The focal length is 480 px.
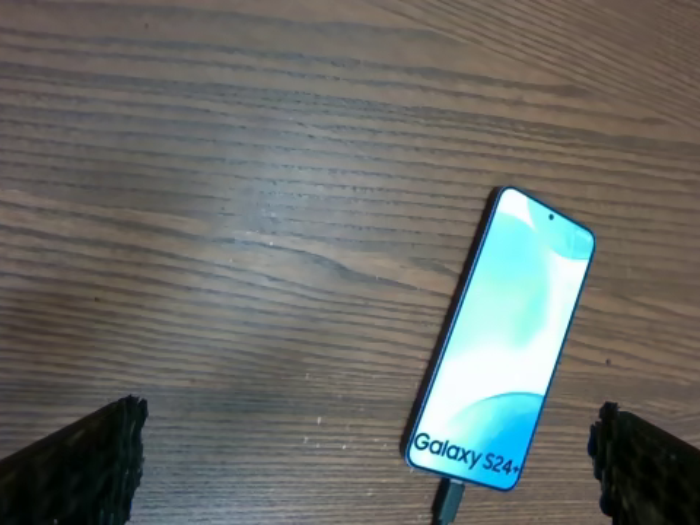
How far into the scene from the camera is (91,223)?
0.197m

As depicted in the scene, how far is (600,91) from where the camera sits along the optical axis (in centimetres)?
28.5

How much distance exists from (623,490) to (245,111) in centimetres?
19.7

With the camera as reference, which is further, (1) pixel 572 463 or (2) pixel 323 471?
(1) pixel 572 463

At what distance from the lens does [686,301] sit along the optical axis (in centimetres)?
31.3

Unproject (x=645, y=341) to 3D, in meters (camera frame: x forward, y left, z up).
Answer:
(0.301, -0.195, -0.053)

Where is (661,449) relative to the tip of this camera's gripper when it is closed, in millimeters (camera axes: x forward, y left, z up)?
(-20, -47, 3)

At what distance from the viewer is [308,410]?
0.228 metres

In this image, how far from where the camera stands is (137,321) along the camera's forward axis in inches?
8.01

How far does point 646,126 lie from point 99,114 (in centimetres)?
31.4

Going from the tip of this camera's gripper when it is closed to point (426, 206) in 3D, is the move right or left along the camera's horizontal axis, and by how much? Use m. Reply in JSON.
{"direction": "right", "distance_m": 0.036}

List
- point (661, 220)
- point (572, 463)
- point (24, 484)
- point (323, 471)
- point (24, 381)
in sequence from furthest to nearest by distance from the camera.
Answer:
1. point (661, 220)
2. point (572, 463)
3. point (323, 471)
4. point (24, 381)
5. point (24, 484)

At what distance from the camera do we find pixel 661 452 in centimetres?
7.5

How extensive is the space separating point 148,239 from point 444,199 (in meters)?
0.145

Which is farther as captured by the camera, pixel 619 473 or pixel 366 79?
pixel 366 79

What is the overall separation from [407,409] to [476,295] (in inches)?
2.73

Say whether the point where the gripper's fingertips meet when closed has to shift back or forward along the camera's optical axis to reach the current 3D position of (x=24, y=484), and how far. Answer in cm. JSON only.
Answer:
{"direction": "back", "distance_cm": 2.7}

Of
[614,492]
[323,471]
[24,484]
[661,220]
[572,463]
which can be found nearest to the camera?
[24,484]

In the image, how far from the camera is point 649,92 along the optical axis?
299 mm

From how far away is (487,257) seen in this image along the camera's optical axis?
0.250 metres

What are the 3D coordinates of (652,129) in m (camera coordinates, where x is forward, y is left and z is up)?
(0.300, -0.200, 0.088)

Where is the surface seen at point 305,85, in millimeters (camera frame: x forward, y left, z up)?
(225, 21, 84)

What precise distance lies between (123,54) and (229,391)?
0.493 feet

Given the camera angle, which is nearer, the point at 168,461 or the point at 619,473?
the point at 619,473

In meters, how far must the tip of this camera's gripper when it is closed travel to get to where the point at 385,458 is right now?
0.161

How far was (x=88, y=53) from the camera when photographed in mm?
196

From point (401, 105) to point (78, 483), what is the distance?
0.212 metres
